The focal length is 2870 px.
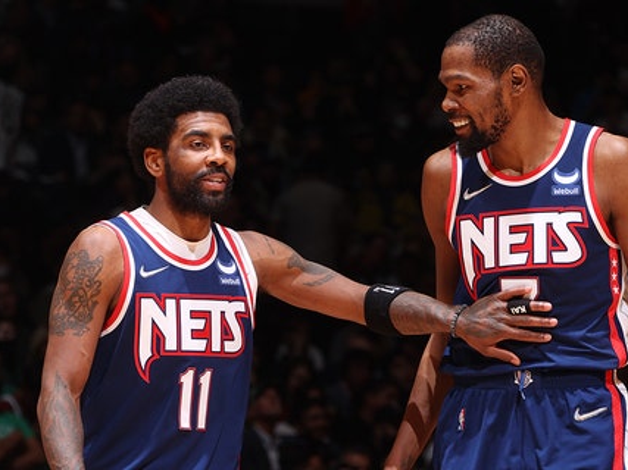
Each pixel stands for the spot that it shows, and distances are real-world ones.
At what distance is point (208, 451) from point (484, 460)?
3.13 ft

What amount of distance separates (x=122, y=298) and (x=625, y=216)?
5.55 ft

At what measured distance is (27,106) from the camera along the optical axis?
23.6 meters

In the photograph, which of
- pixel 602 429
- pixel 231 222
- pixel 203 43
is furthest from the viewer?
pixel 203 43

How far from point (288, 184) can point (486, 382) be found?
590 inches

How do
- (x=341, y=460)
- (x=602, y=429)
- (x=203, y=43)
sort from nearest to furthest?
1. (x=602, y=429)
2. (x=341, y=460)
3. (x=203, y=43)

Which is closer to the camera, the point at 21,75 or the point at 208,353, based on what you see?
the point at 208,353

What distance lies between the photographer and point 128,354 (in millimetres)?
9555

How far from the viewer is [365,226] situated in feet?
78.7

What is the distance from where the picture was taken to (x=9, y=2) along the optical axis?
84.7ft

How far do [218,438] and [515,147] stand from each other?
4.64 feet

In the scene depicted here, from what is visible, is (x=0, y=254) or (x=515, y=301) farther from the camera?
(x=0, y=254)

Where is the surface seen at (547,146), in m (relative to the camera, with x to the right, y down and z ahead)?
(0.79, -0.30, 9.73)

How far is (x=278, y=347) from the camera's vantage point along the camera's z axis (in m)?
20.8

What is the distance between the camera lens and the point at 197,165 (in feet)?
32.6

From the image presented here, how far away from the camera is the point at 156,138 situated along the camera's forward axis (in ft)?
33.2

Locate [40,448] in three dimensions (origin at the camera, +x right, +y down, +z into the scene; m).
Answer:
(-1.72, 1.35, 18.10)

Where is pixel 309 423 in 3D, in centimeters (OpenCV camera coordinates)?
(-3, 123, 1866)

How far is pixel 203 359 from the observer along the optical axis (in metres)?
9.70

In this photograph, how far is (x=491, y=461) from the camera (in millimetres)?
9400

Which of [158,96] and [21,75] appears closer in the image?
[158,96]

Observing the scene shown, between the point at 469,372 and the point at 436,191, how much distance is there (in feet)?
2.51

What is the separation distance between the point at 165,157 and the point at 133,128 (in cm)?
29
